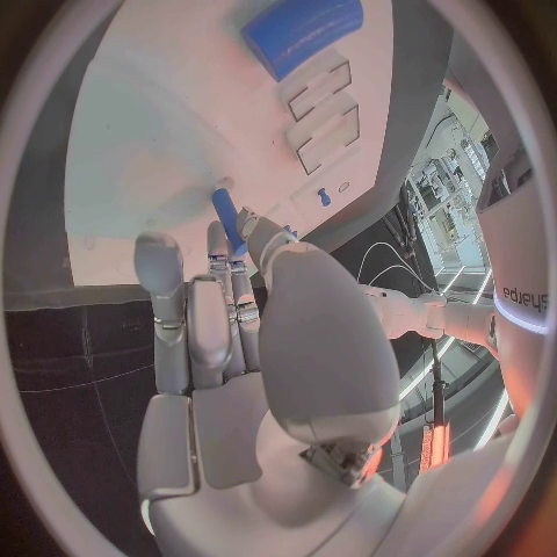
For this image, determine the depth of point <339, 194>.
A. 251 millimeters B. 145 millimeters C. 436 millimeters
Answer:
A. 251 millimeters
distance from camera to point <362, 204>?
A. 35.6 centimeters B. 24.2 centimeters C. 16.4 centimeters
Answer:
A. 35.6 centimeters
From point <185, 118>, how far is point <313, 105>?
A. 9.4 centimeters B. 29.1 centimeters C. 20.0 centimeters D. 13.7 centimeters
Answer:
A. 9.4 centimeters
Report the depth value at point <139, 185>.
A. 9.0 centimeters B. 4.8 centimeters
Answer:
A. 9.0 centimeters
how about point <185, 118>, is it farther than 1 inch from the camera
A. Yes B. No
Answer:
A. Yes
